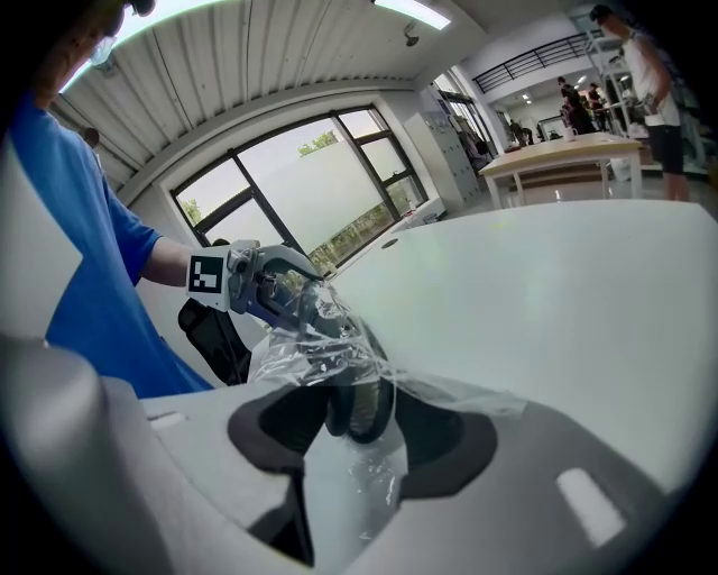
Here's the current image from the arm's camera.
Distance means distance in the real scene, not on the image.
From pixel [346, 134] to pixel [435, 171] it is 5 ft.
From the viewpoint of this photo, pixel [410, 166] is 9 ft away.
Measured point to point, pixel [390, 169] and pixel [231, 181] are 8 ft apart.
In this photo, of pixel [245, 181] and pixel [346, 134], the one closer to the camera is pixel [245, 181].
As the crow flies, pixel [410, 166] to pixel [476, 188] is 4 ft.
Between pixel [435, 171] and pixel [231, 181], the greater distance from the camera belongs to pixel [435, 171].
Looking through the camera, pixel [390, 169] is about 9 ft away.
